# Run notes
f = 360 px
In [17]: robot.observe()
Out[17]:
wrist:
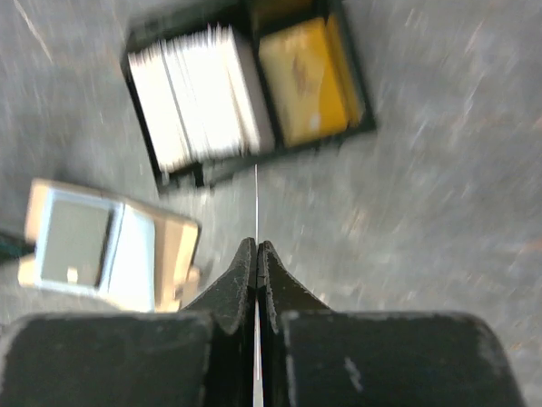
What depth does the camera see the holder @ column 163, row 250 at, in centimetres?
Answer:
I'd say 34.0 cm.
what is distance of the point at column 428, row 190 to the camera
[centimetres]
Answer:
About 29.9 cm.
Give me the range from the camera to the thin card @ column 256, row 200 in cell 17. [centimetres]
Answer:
Roughly 32.1 cm.
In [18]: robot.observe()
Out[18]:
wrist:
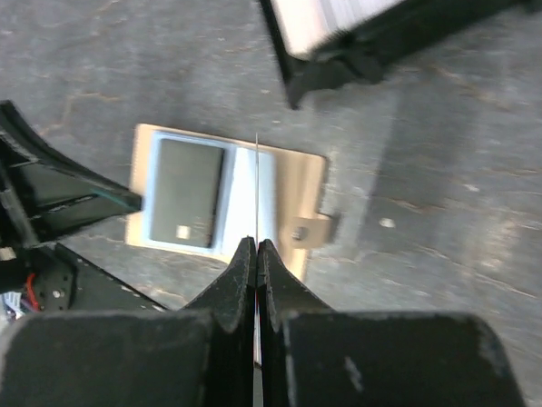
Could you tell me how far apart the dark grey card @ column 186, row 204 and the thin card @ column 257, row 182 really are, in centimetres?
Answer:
Estimated: 6.3 cm.
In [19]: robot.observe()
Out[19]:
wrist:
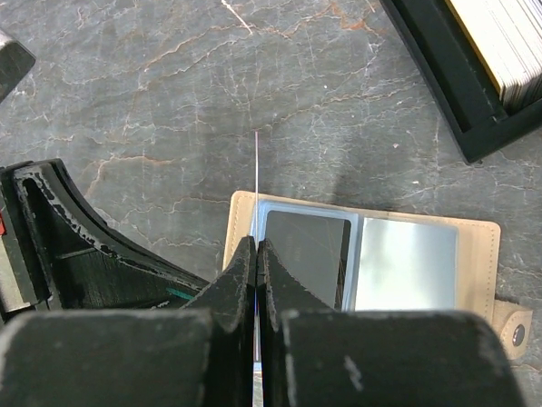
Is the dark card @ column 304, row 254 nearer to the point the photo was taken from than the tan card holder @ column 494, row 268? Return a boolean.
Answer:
False
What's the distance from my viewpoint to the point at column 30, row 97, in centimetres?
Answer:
Maybe 36.5 cm.
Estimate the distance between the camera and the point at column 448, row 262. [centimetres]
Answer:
That's 19.9 cm.
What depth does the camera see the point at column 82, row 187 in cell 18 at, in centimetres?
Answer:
26.7 cm, roughly.
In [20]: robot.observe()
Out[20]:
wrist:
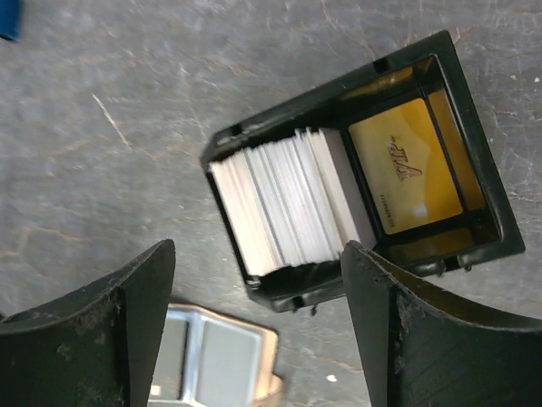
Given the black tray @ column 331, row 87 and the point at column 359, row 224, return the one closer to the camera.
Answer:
Should be the black tray @ column 331, row 87.
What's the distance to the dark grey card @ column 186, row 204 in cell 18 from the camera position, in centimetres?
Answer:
Roughly 29.0 cm.
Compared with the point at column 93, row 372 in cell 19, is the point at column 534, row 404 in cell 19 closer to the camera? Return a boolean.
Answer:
False
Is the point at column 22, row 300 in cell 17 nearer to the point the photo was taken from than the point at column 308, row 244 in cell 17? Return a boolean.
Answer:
False
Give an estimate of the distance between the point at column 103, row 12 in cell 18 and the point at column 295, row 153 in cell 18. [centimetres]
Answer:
Roughly 26.3 cm.
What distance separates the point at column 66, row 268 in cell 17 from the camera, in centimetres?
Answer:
Estimated at 33.7 cm.
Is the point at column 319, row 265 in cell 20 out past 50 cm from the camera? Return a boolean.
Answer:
False
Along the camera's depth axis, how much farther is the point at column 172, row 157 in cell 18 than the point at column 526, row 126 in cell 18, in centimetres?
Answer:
About 7.5 cm.
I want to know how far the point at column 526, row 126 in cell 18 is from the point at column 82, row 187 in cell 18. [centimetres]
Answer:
29.9 cm
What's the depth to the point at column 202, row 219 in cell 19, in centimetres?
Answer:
The depth is 27.0 cm.
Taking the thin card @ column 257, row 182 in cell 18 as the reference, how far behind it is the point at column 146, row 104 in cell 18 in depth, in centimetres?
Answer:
Estimated 6.3 cm.
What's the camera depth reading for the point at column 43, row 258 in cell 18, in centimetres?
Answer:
About 41.9 cm from the camera.
